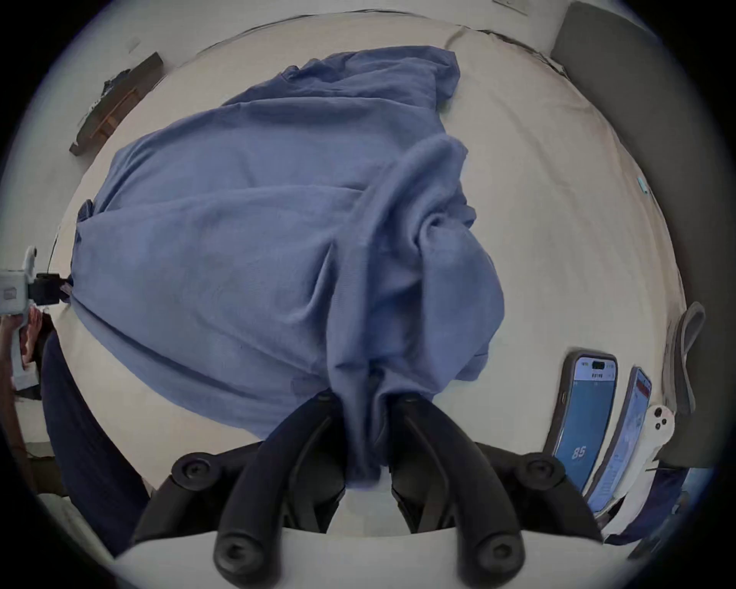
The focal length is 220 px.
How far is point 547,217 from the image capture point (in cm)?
12.3

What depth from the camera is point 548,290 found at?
115 millimetres

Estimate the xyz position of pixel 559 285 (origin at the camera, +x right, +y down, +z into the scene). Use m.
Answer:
(0.133, -0.007, 0.114)

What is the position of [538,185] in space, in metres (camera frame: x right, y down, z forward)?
(0.142, -0.092, 0.129)

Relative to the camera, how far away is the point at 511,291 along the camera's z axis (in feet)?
0.383

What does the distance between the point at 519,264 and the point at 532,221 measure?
0.040m

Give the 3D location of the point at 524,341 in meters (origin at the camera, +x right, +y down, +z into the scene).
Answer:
(0.097, 0.028, 0.111)

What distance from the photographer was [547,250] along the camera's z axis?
0.119 m

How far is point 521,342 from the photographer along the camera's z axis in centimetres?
11.1

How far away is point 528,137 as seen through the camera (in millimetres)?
144

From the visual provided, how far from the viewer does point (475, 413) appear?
105 mm

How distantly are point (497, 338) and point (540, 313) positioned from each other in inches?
1.52

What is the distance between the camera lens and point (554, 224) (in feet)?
0.400

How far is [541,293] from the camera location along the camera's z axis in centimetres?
11.5
